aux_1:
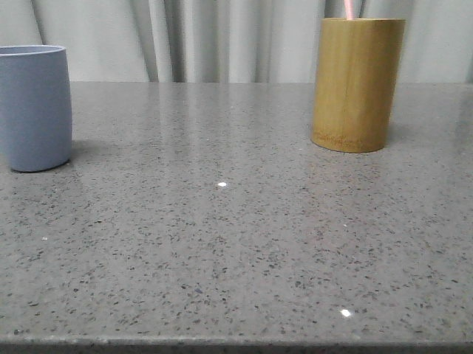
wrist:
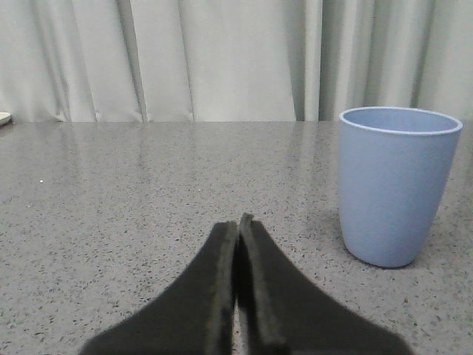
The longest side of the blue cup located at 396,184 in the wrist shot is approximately 12.2 cm.
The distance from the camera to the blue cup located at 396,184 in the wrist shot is 23.4 cm.
